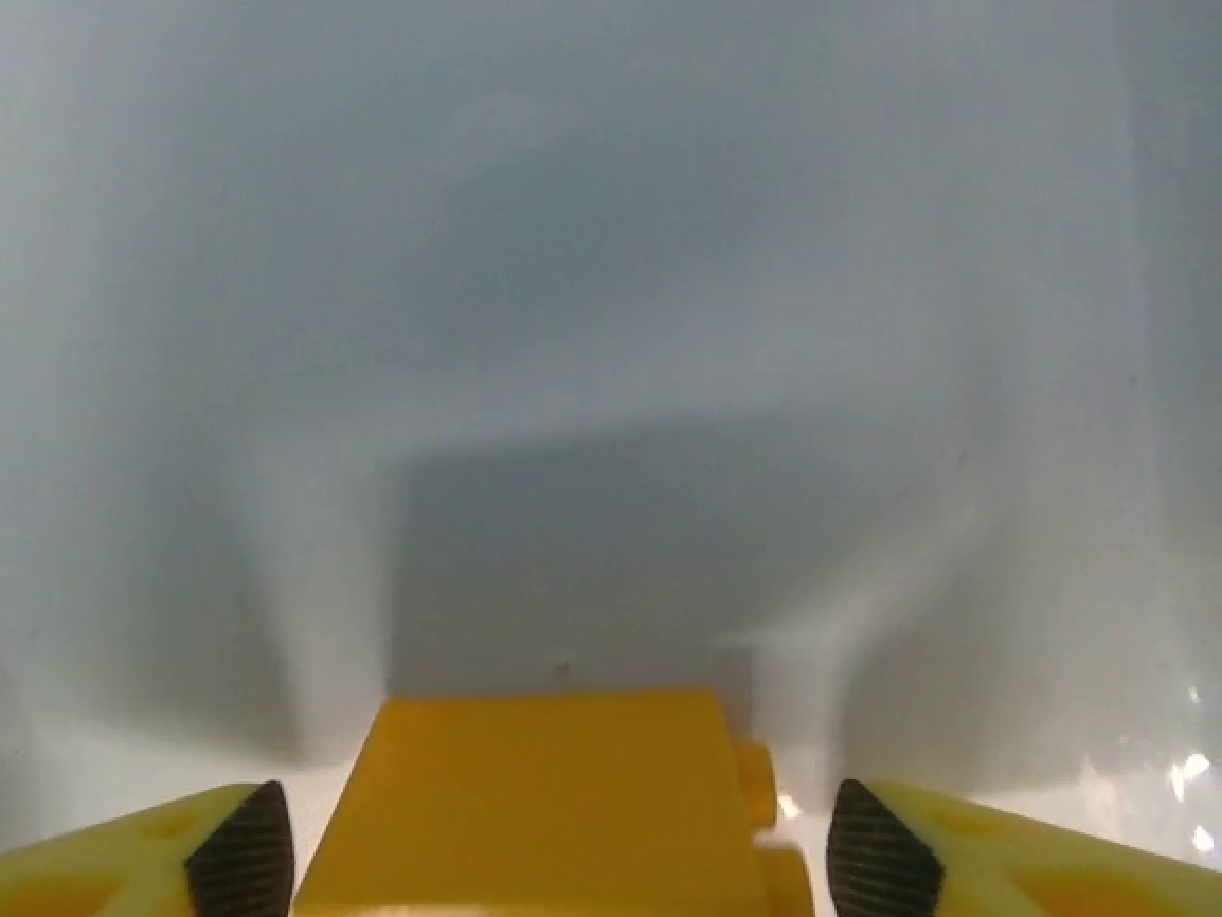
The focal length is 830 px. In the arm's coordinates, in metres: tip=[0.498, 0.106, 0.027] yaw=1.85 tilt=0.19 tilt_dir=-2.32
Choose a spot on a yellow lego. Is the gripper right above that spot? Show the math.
Yellow lego: at (545, 850)
Spot straight below the gripper: (559, 824)
Offset right in the image ≈ 0.000 m
Offset up in the image ≈ 0.012 m (measured in the arm's xy plane; from this camera angle, the point appears below the landing spot)
Image right, in the arm's axes = (cos(yaw), sin(yaw)) = (cos(1.85), sin(1.85)) = (-0.276, 0.961)
Image up, in the arm's axes = (-sin(yaw), cos(yaw)) = (-0.961, -0.276)
Move = offset right × image right + offset up × image up = 0.000 × (-0.276, 0.961) + 0.012 × (-0.961, -0.276) = (-0.012, -0.003) m
Goal = tip + move = (0.498, 0.106) + (-0.012, -0.003) = (0.486, 0.103) m
Distance to move = √((-0.012)² + (-0.003)²) = 0.012 m
Lined up (within 0.02 m)? 0.012 < 0.02, so yes
